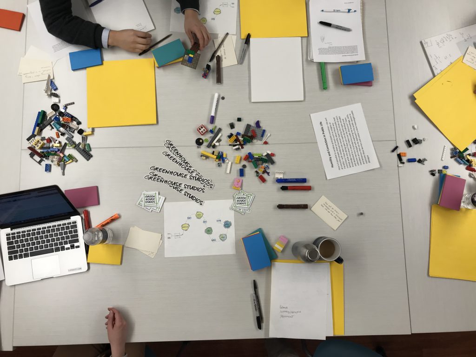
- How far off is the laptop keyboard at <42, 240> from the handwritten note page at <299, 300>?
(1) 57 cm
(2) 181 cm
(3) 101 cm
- 3
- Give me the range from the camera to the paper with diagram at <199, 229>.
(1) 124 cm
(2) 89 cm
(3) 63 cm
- 1
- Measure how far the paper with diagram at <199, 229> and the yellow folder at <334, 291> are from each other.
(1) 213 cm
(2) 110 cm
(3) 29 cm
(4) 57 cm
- 4
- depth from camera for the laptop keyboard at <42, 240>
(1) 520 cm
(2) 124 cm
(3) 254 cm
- 2
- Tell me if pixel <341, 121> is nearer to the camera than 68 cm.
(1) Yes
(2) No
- 2
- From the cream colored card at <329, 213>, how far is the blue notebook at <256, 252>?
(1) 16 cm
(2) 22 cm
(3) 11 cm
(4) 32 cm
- 4
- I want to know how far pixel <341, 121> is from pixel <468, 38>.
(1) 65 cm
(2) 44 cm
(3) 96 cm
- 1
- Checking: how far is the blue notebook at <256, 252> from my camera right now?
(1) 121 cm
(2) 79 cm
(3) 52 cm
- 1
